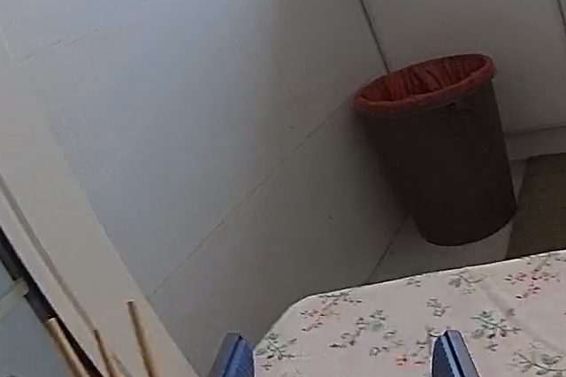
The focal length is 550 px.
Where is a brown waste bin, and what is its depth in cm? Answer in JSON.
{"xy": [431, 118], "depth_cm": 87.0}
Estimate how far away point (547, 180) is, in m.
1.07
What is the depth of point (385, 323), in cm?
46.8
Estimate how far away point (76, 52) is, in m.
0.53
